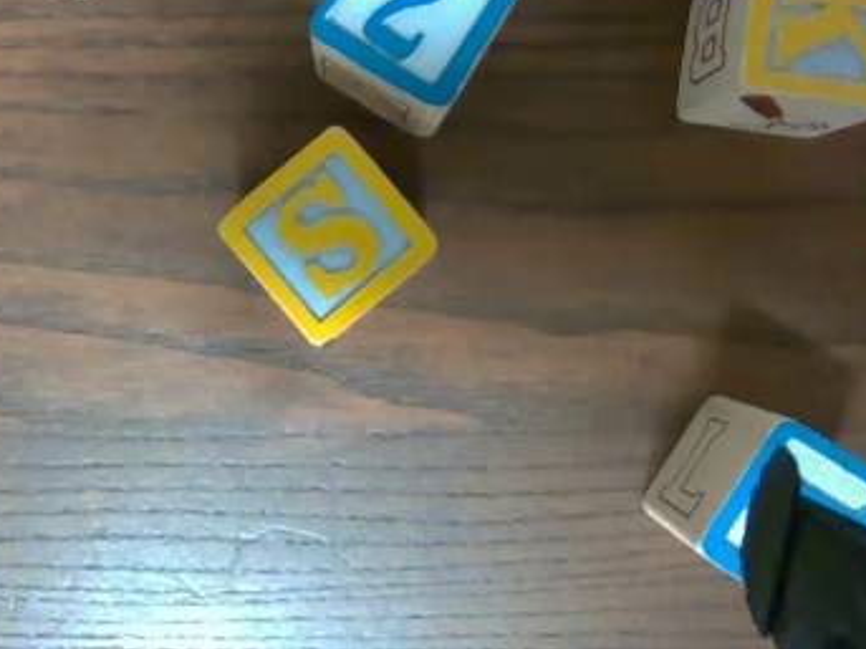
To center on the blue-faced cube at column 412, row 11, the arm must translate right.
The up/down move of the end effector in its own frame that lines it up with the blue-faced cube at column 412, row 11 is 5.6 centimeters up.
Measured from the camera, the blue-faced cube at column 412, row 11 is 15.0 centimeters away.
